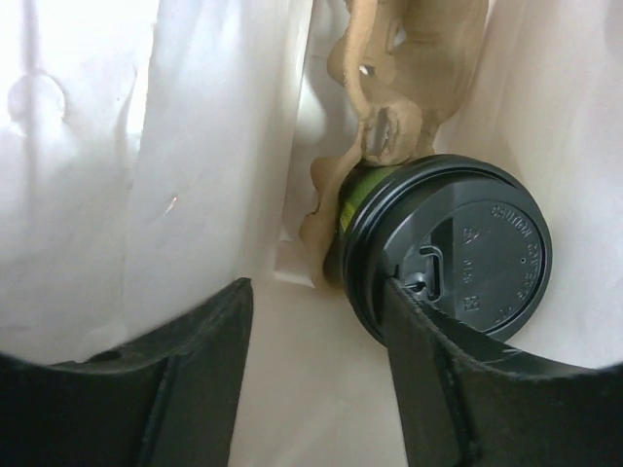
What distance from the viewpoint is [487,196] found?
5.62 inches

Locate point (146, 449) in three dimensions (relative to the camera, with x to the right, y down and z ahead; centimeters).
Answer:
(-3.0, 3.6, 6.5)

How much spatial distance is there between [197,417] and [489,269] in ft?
0.380

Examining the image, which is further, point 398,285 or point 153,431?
point 398,285

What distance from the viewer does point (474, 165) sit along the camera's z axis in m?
0.150

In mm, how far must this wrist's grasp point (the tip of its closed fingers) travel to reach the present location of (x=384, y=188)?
46

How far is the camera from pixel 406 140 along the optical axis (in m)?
0.167

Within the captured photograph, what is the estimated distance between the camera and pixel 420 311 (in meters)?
0.104

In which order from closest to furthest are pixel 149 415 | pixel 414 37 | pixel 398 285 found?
pixel 149 415 → pixel 398 285 → pixel 414 37

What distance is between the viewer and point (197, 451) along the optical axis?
0.085 meters

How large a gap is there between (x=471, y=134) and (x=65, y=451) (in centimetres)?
20.4

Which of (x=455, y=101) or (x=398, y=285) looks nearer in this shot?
(x=398, y=285)

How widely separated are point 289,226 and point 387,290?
0.291 feet

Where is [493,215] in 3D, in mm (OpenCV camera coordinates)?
(66, -9, 144)

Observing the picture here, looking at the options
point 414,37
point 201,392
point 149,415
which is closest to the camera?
point 149,415

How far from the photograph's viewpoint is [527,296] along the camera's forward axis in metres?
0.151

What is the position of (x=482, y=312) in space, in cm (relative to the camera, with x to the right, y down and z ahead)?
(6.4, 2.9, 15.1)

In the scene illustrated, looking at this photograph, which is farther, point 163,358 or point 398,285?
point 398,285

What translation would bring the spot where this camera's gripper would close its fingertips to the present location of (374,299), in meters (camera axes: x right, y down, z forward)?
(0.023, 0.006, 0.002)

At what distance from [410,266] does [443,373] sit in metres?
0.072

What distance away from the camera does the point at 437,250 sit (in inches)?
5.66

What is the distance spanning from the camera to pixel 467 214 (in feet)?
0.470

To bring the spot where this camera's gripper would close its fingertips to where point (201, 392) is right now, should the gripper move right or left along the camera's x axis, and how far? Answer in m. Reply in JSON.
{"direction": "left", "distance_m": 0.025}

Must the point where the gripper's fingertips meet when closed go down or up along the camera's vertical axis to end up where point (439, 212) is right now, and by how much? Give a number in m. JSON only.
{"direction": "up", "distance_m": 0.028}

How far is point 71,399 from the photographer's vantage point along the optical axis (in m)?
0.046

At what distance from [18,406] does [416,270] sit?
12.6 cm

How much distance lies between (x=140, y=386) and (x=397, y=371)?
0.082 meters
